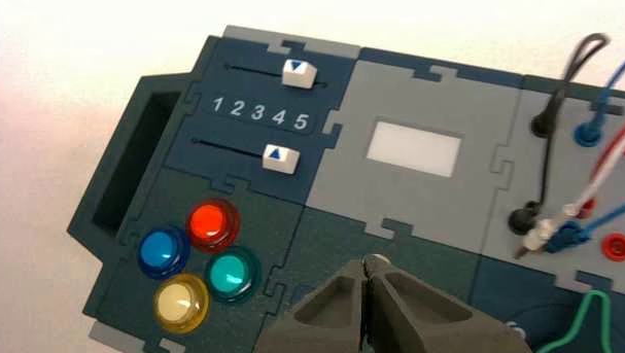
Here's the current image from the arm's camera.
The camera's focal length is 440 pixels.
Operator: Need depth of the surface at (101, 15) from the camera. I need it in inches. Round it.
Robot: 17 inches.
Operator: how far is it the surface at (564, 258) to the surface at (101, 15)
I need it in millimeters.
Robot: 428 millimeters.
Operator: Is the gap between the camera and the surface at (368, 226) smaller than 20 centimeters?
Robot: No.
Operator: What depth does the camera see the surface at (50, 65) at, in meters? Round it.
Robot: 0.42 meters.
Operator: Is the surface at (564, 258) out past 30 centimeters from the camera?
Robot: No.
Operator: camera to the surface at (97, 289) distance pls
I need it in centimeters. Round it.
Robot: 27 centimeters.
